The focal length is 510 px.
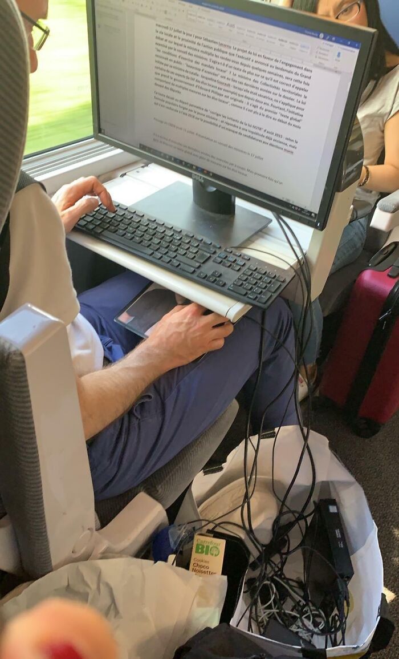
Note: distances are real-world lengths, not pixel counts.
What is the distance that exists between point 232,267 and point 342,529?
67 centimetres

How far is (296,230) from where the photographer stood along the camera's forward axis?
3.84ft

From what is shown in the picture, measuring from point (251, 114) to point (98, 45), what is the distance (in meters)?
0.38

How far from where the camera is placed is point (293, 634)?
1070 mm

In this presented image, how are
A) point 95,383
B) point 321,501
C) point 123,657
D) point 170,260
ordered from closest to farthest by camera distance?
point 123,657 < point 95,383 < point 170,260 < point 321,501

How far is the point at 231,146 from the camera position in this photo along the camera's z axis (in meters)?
1.04

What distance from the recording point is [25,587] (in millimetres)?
706

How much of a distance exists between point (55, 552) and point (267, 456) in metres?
0.61

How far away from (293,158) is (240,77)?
17 cm

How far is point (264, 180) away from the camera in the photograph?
103 cm

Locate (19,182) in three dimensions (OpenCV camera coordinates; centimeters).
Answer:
(-20, -17, 58)

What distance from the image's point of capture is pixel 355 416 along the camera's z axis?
5.16ft

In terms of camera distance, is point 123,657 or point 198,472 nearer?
point 123,657

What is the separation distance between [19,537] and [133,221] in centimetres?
68

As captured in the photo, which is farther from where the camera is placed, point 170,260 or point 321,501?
point 321,501

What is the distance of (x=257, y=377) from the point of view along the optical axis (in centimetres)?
116

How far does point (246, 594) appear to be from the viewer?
3.73ft

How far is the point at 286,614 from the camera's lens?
3.73 ft

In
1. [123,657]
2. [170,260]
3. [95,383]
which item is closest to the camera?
[123,657]

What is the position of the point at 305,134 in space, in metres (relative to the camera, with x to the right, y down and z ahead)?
(0.19, -0.35, 0.93)

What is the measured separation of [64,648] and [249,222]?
34.5 inches

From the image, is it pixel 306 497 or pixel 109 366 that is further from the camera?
pixel 306 497

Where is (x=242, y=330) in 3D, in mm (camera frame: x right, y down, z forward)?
(89, 2, 1058)
